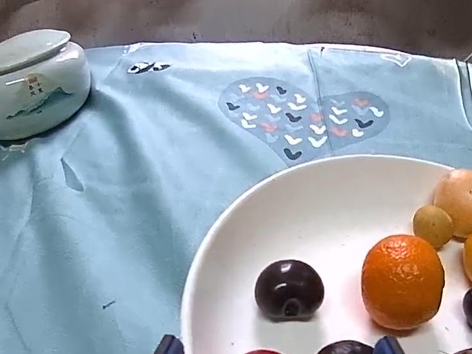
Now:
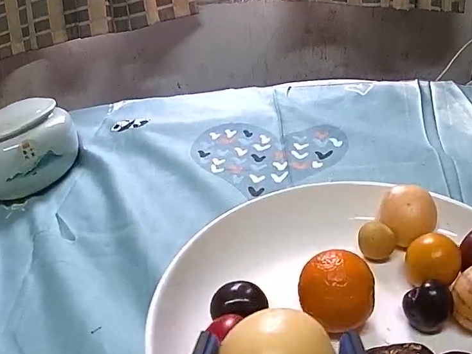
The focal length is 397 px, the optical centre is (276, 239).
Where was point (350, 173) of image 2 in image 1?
[393, 147]
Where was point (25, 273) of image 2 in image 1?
[22, 227]
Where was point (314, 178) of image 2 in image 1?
[356, 147]
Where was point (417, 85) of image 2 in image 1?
[455, 64]
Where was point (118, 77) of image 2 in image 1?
[131, 22]
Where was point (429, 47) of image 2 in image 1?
[456, 28]
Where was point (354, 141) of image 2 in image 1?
[395, 113]
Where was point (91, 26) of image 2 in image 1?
out of view
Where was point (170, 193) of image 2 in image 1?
[195, 147]
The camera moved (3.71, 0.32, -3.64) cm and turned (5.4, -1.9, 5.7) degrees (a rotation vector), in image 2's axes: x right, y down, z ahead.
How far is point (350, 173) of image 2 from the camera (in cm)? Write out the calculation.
In image 1: (393, 147)
Lens distortion: too large to triangulate
Depth by eye ≈ 37.6 cm
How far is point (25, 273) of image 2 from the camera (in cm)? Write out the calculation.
In image 1: (22, 227)
Lens distortion: too large to triangulate
Depth by eye ≈ 27.8 cm
